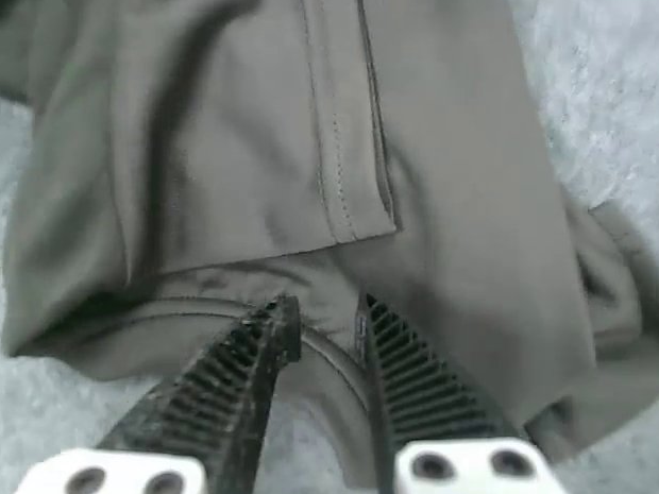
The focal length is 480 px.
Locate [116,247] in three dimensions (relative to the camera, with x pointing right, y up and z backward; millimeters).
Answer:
(-65, 0, -146)

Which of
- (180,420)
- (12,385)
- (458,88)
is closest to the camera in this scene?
(180,420)

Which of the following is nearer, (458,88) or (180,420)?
(180,420)

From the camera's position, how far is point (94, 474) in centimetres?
7.4

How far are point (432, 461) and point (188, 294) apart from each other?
0.106 meters

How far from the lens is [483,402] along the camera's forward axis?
3.66 inches

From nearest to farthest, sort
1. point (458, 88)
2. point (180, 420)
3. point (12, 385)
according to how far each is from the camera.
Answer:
point (180, 420) → point (458, 88) → point (12, 385)

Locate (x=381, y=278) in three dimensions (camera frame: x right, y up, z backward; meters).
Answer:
(0.016, -0.010, -0.150)

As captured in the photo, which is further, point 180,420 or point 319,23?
point 319,23

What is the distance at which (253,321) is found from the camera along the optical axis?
0.118 meters

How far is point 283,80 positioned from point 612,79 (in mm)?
108

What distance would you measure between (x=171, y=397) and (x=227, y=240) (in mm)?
71

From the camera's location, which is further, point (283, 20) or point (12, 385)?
point (12, 385)

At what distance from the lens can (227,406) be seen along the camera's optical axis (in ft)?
0.302

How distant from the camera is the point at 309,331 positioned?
157 mm

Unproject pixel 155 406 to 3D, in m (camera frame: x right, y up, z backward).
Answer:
(-0.032, -0.029, -0.089)

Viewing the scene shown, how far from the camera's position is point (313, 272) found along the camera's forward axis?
0.157 metres

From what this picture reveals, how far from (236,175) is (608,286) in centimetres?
12.1

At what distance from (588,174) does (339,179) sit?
0.085 metres

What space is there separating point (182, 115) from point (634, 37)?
148 millimetres

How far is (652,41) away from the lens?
0.516 feet

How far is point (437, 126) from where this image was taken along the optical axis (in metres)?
0.144

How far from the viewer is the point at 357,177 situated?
0.479 ft
